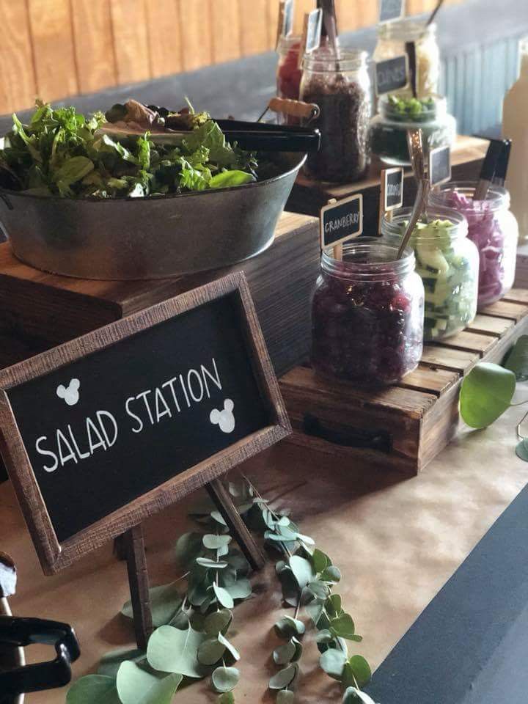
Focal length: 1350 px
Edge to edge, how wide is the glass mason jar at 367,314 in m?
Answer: roughly 0.10 meters
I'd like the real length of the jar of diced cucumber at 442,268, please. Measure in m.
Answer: roughly 0.12 meters
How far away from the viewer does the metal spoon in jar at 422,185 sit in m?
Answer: roughly 1.28 meters
